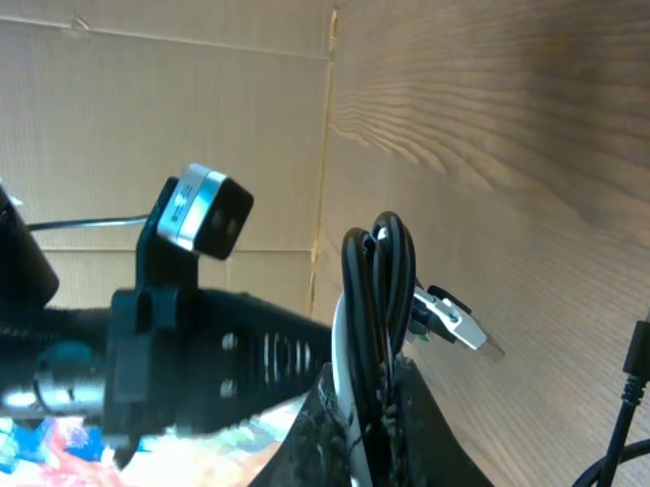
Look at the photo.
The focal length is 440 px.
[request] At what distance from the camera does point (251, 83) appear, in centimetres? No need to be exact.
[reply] The depth of point (251, 83) is 81 centimetres.
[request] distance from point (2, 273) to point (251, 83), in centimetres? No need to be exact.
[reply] A straight line from point (2, 273) to point (251, 83) would be 68 centimetres long.
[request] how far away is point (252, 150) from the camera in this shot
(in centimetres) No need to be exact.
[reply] Point (252, 150) sits 85 centimetres from the camera.
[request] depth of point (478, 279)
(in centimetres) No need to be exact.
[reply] Seen from the camera, point (478, 279) lies at a depth of 32 centimetres.
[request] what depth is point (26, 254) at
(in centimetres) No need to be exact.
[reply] The distance from the camera to point (26, 254) is 22 centimetres.
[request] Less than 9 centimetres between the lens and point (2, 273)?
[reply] No
